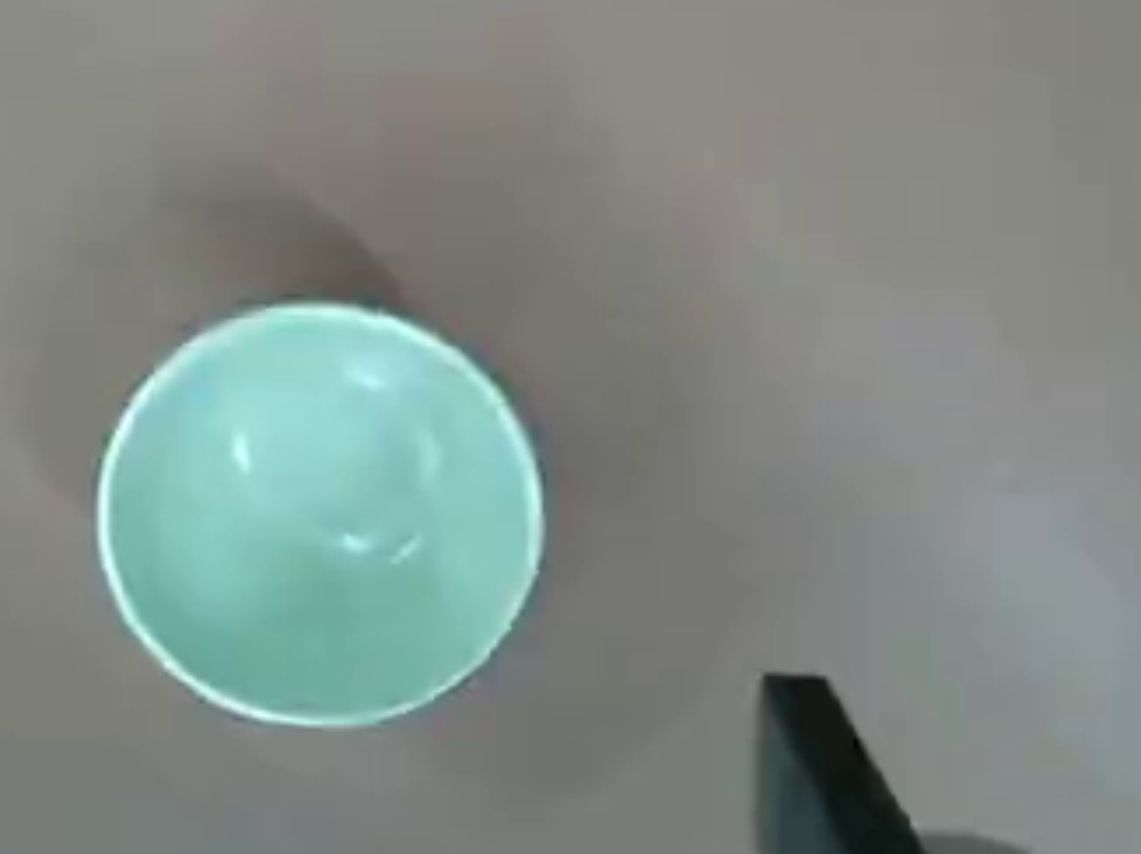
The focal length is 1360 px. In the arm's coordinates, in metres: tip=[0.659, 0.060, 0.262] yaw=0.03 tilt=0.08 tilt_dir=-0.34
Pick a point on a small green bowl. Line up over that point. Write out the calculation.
Small green bowl: at (323, 516)
Going straight down, the gripper lands at: (364, 315)
Offset right in the image ≈ -0.013 m
Offset up in the image ≈ -0.070 m
Image right, in the arm's axes = (cos(yaw), sin(yaw)) = (cos(0.03), sin(0.03)) = (1.000, 0.030)
Image up, in the arm's axes = (-sin(yaw), cos(yaw)) = (-0.030, 1.000)
Move = offset right · image right + offset up · image up = -0.013 · (1.000, 0.030) + (-0.070) · (-0.030, 1.000) = (-0.011, -0.070) m
New position = tip + move = (0.659, 0.060) + (-0.011, -0.070) = (0.648, -0.010) m
Length of the move = √((-0.011)² + (-0.070)²) = 0.071 m
Lined up to begin with (within 0.02 m)? 0.071 ≥ 0.02, so no
